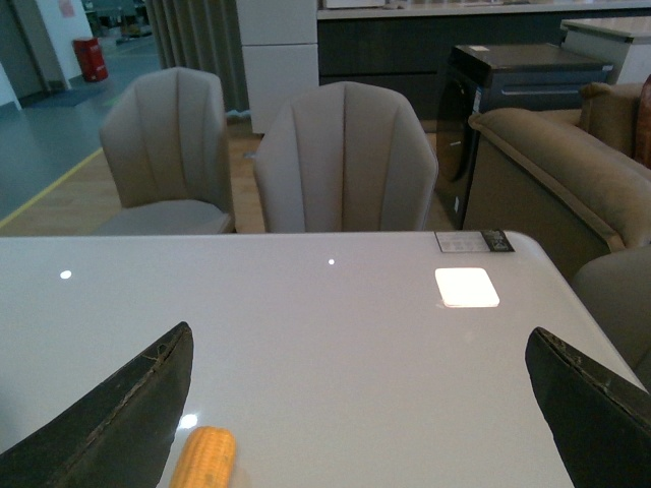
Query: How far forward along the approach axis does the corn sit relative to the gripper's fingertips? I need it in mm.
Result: 146 millimetres
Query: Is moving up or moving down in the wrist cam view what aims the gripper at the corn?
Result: down
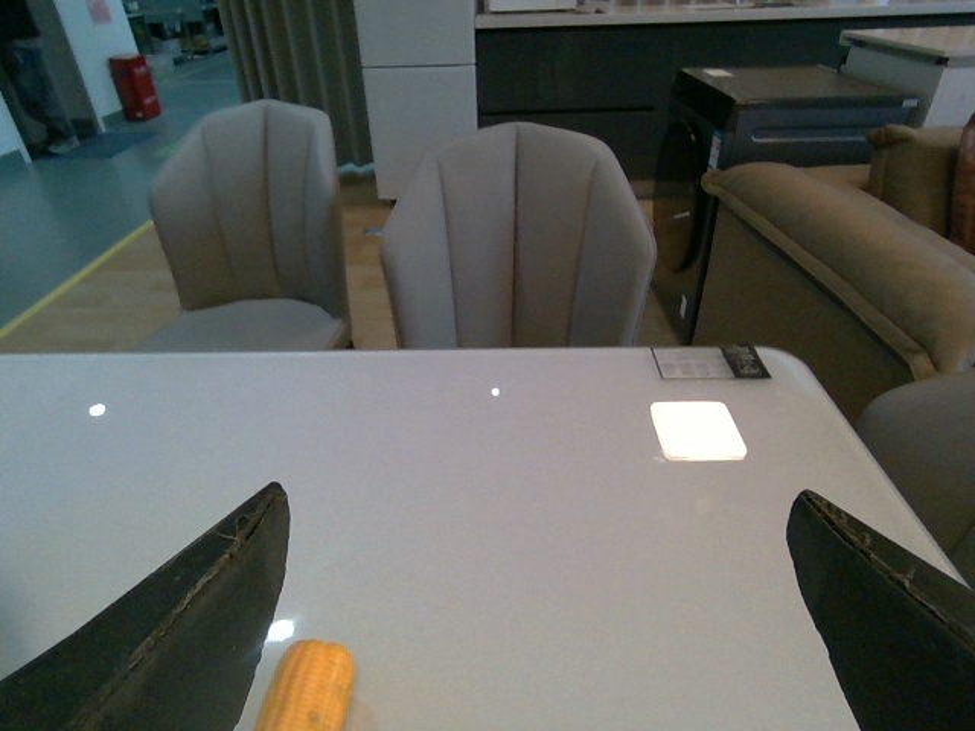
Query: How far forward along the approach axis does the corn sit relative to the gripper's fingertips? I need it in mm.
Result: 146 millimetres
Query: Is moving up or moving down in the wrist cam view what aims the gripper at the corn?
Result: down
